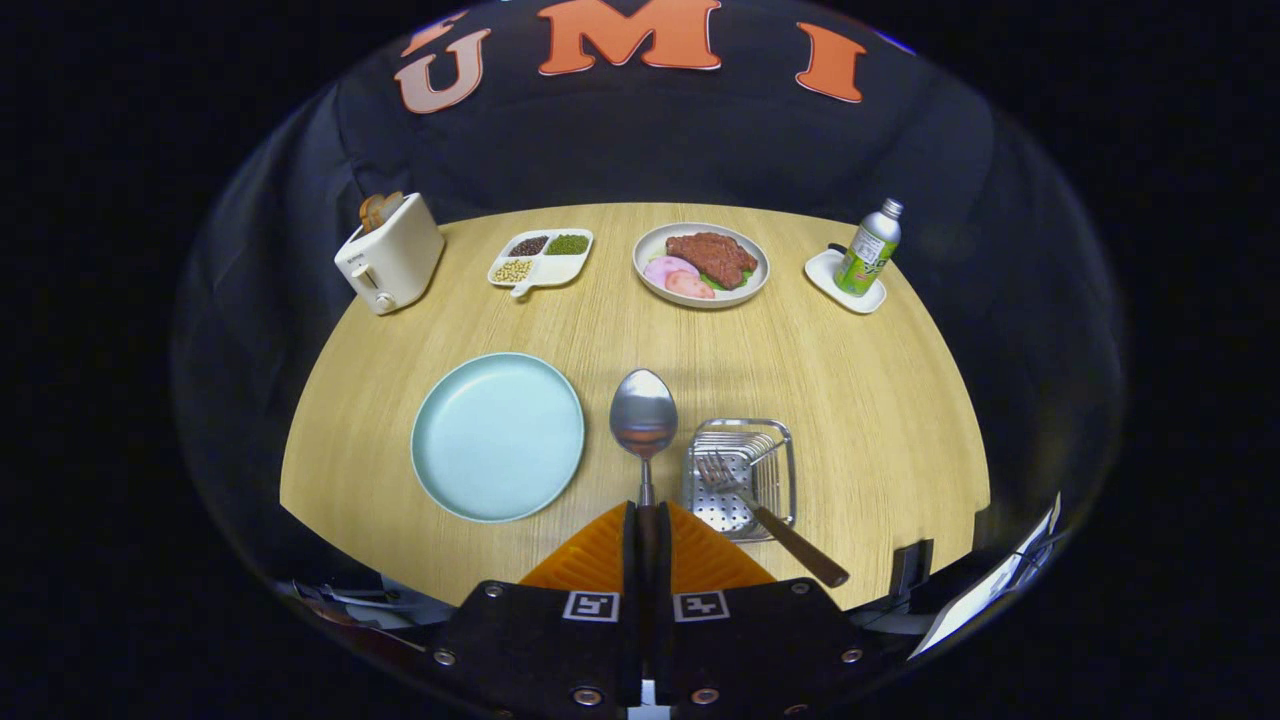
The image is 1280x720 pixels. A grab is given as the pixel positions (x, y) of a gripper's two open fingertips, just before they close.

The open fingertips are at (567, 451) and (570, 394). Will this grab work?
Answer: No

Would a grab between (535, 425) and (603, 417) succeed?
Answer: Yes

